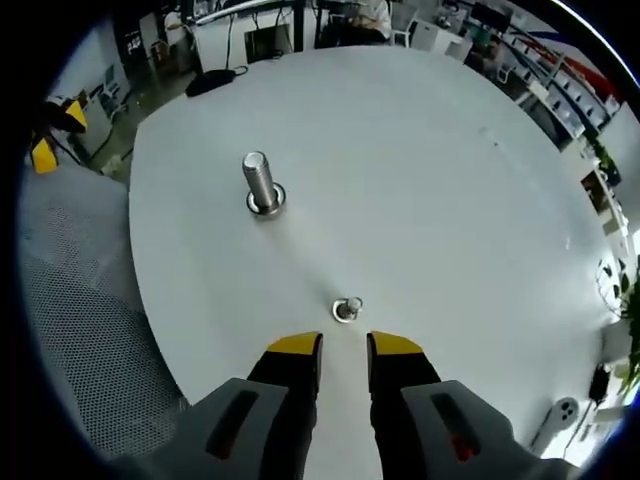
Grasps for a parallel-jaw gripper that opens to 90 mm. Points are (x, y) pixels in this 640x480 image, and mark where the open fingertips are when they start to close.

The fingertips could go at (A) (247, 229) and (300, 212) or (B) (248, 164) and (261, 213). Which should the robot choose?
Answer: B

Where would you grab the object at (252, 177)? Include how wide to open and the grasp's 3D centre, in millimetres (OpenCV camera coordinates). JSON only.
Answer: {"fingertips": [[238, 193], [284, 176]], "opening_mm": 42, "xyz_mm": [-62, -48, 167]}

